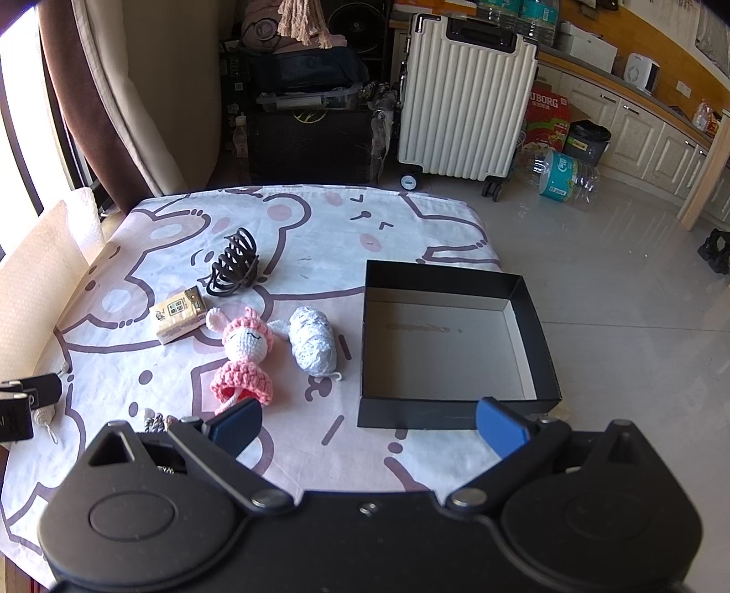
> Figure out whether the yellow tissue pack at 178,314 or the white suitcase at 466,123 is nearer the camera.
the yellow tissue pack
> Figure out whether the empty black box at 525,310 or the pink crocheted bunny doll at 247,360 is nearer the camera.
the pink crocheted bunny doll
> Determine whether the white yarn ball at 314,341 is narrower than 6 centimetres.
yes
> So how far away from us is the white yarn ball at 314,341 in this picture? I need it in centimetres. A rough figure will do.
about 35 centimetres
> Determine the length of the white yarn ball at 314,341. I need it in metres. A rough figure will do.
about 0.08 metres
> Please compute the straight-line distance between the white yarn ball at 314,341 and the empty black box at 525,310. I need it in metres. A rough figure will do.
about 0.25 metres
